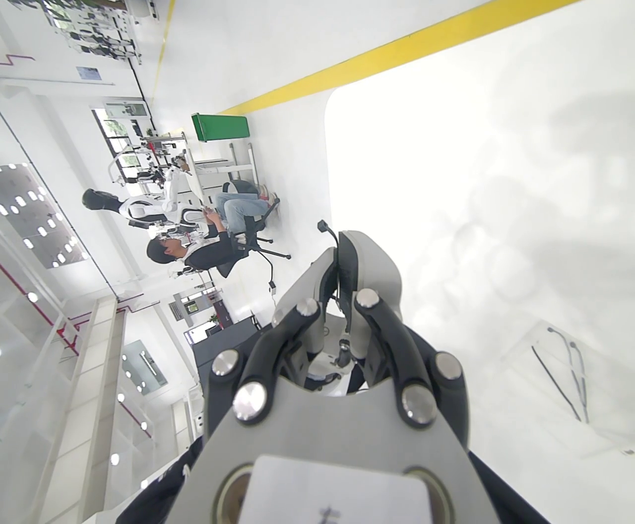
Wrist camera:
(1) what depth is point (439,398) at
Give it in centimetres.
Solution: The estimated depth of point (439,398) from the camera is 6.4 centimeters.
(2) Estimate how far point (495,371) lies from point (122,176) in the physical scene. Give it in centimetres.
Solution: The straight-line distance between point (122,176) and point (495,371) is 724.2 centimeters.
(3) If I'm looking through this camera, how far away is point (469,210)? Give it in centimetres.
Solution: Measured from the camera, point (469,210) is 26.6 centimeters away.
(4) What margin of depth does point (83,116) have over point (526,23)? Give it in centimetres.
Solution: Compared with point (526,23), point (83,116) is farther from the lens by 439.6 centimeters.
